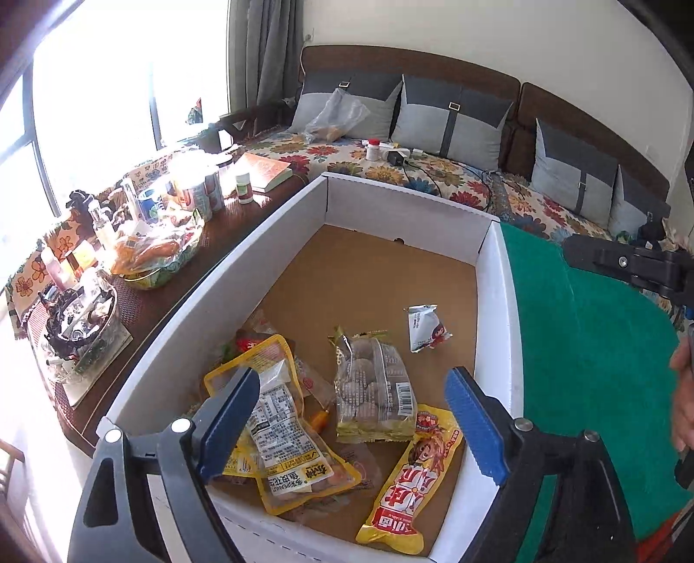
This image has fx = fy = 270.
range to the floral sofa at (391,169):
908 millimeters
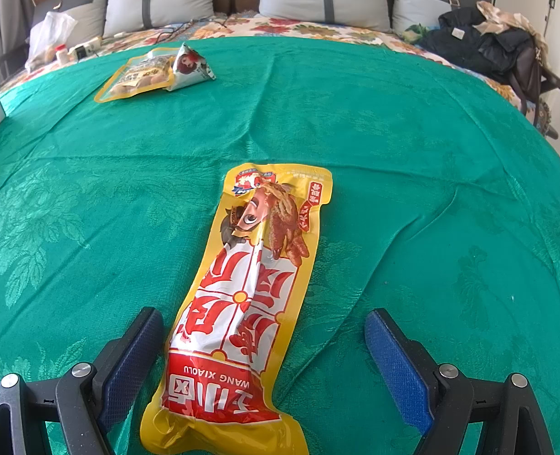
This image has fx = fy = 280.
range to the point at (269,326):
95 millimeters
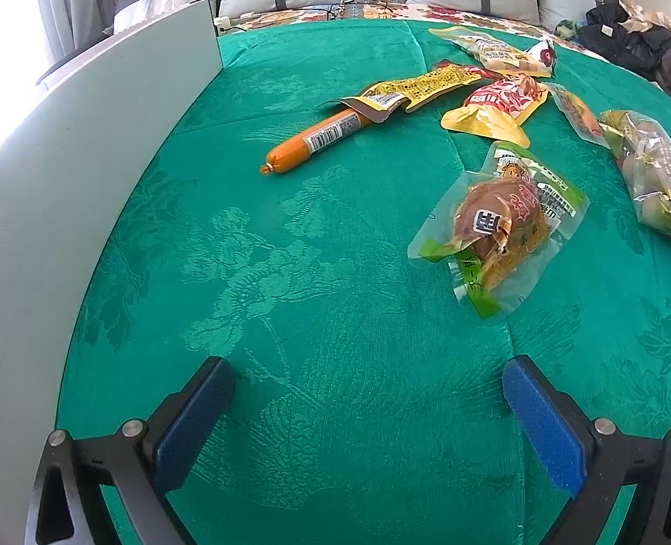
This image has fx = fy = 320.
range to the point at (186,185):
181 millimeters
